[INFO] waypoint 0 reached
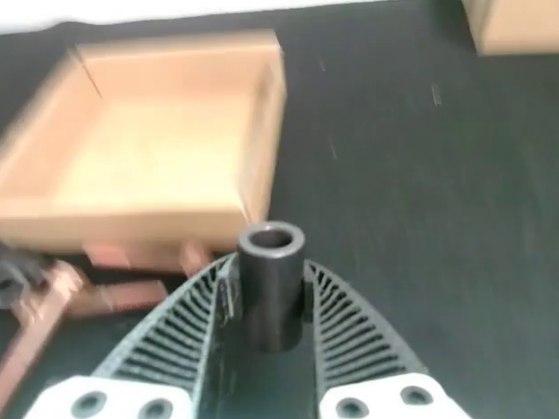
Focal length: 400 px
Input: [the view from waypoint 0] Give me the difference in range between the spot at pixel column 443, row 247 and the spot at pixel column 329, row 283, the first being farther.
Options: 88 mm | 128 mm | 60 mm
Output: 88 mm
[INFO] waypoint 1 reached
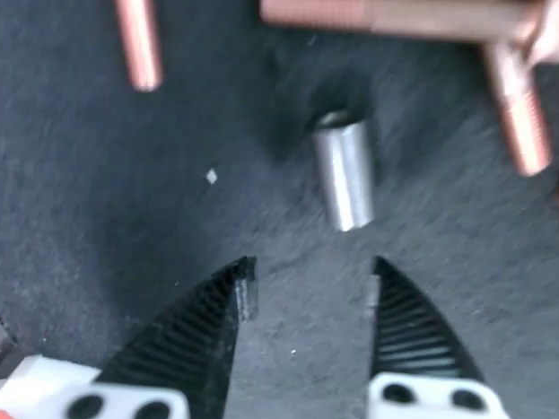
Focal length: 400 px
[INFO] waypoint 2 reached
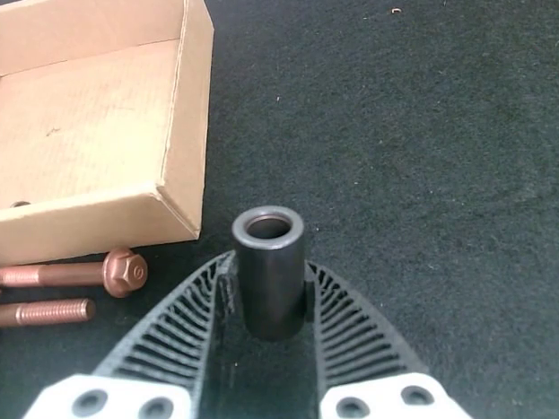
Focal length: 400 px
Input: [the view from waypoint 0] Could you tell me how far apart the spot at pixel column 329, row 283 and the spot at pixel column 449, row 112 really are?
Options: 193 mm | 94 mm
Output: 193 mm
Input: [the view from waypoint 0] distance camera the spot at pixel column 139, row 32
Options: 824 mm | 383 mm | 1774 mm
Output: 383 mm
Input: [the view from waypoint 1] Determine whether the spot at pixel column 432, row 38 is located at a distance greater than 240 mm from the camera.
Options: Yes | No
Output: No
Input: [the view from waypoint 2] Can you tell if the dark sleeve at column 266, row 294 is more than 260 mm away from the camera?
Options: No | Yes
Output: No
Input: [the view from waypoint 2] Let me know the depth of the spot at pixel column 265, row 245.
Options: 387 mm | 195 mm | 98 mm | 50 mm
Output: 98 mm
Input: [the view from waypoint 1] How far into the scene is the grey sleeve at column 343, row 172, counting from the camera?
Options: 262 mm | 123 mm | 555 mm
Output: 123 mm
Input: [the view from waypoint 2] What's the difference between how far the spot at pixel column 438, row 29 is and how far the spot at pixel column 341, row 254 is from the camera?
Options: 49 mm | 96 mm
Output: 49 mm
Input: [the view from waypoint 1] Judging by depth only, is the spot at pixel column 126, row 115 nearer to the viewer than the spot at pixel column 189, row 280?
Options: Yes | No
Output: Yes
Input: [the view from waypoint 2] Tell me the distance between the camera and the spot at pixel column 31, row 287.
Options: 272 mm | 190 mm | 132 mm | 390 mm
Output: 190 mm
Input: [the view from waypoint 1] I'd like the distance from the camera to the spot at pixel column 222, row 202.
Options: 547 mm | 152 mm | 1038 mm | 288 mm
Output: 152 mm
